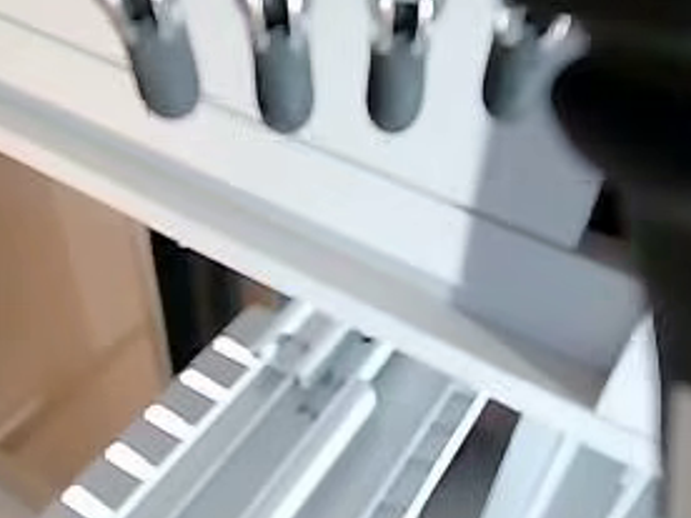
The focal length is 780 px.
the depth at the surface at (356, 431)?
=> 44 cm
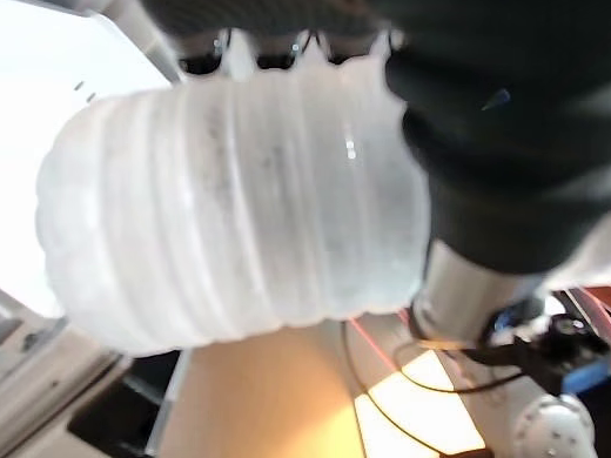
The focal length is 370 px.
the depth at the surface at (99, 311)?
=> 9 cm
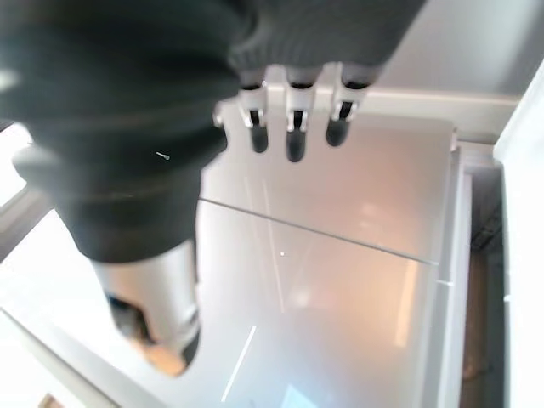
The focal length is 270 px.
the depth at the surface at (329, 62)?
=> 8 cm
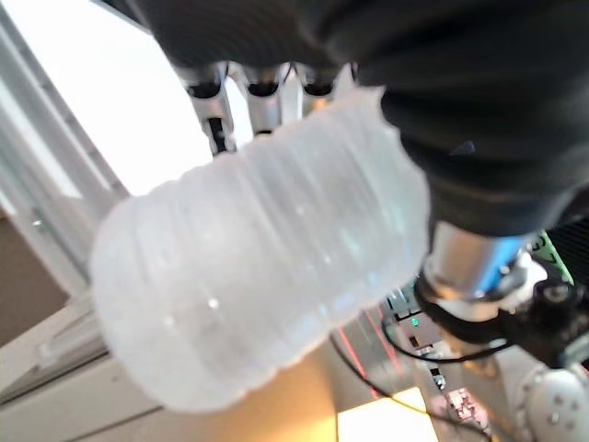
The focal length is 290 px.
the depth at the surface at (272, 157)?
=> 10 cm
